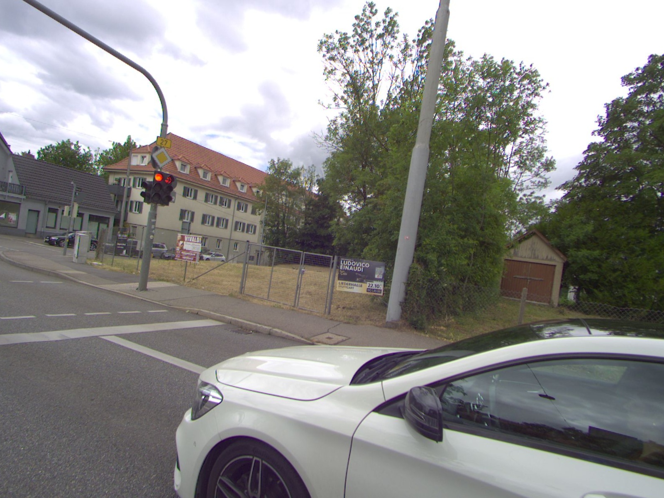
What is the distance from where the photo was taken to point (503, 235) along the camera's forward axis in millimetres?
14143

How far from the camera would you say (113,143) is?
2235 inches

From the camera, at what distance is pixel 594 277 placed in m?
20.6

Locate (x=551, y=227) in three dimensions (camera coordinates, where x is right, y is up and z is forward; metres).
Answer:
(11.78, 1.11, 22.82)

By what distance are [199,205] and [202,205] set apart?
0.48 m

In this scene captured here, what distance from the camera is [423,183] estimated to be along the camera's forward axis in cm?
969

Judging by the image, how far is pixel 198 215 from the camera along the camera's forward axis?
53.5 m

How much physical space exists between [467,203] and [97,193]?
4198 cm

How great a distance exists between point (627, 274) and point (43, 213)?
44.3 m

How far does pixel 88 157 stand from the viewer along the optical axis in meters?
48.5

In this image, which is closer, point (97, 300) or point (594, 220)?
point (97, 300)

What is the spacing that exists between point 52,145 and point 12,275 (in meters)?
47.3

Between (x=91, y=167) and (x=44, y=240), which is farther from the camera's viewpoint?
(x=91, y=167)

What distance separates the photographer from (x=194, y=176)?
53031 mm

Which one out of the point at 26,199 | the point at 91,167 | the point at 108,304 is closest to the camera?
the point at 108,304

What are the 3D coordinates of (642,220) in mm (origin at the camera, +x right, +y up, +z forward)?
(14870, 1297, 20663)

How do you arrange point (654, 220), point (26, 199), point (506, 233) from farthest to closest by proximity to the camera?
point (26, 199), point (654, 220), point (506, 233)

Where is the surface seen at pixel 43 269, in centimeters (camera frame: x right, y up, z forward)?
(-915, -62, 1247)

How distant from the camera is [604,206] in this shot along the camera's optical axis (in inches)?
848

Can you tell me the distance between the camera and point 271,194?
1690 inches

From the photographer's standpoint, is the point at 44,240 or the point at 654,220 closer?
the point at 654,220

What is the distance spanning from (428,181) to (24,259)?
14529 mm

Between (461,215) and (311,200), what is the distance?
36.1 metres
